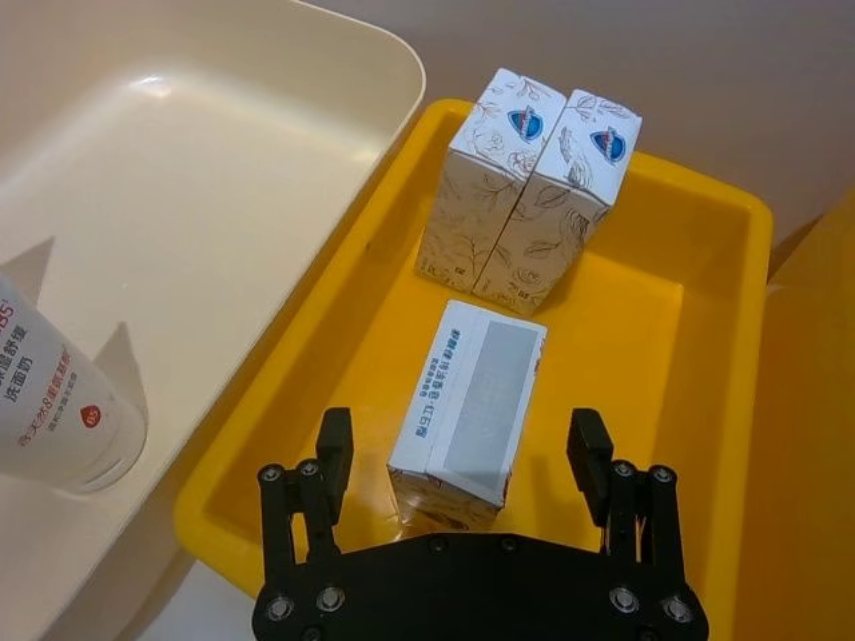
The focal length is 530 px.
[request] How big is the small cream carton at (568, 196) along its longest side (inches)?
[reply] 4.3
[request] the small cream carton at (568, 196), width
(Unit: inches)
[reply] 1.3
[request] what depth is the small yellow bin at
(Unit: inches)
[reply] 11.7
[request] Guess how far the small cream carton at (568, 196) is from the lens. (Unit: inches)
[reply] 8.3
